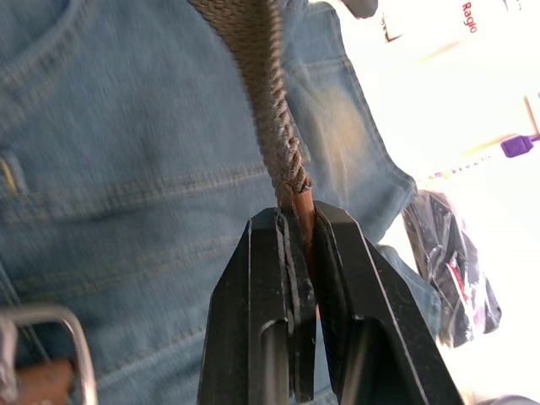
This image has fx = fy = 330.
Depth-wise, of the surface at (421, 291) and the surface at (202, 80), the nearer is the surface at (202, 80).
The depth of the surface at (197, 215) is 7.3 inches.
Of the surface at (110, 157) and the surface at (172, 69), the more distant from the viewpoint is the surface at (172, 69).
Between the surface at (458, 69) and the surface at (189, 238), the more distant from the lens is the surface at (458, 69).
